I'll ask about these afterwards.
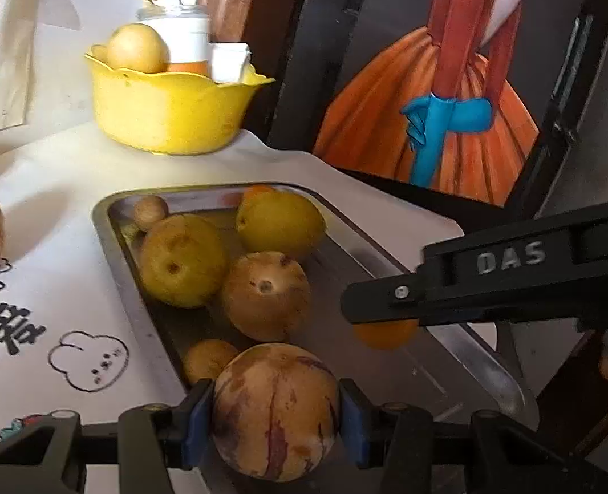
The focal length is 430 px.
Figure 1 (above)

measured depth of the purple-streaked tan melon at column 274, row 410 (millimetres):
118
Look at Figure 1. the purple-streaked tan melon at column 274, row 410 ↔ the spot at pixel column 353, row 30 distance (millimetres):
759
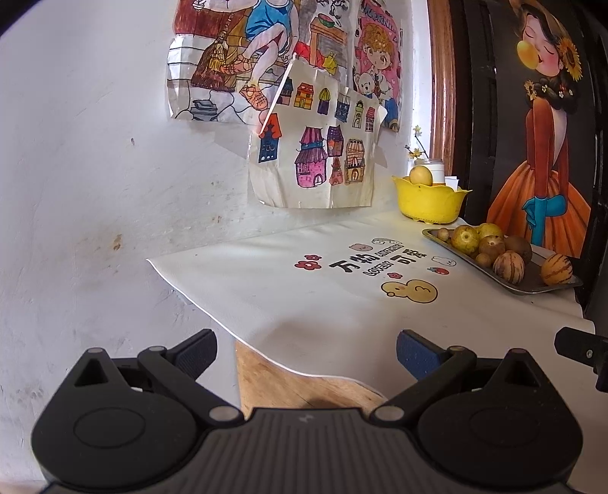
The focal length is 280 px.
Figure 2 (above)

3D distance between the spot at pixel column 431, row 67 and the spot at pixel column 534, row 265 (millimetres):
650
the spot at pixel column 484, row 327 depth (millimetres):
219
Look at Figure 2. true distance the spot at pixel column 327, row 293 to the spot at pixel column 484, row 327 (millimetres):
158
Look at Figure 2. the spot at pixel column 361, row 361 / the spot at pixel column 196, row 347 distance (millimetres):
112
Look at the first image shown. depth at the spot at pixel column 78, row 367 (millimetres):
177
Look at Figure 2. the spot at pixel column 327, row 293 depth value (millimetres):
276
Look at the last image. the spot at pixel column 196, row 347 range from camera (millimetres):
112
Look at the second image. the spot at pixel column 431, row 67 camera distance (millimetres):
639
